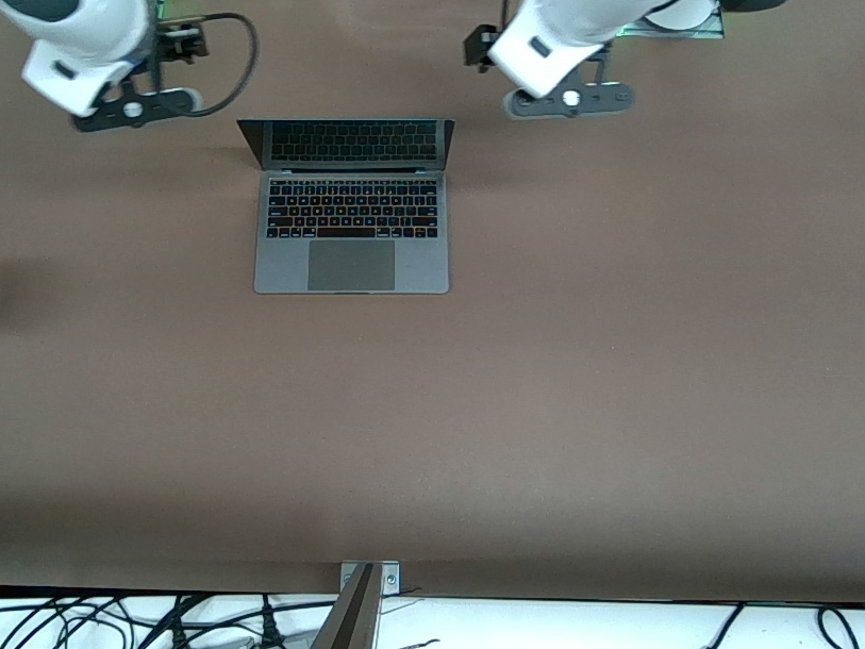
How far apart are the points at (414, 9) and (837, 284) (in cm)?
84.0
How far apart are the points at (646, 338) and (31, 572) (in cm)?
95.2
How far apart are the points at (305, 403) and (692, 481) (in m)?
0.57
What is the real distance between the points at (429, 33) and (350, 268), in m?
0.46
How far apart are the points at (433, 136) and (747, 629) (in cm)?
84.7
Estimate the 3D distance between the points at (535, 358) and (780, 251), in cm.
44.2
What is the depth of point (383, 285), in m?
1.09
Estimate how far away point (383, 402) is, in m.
1.04
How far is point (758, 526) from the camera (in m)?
0.99
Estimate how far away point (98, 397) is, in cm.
103.8
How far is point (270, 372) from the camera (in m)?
1.05
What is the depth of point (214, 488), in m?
1.00
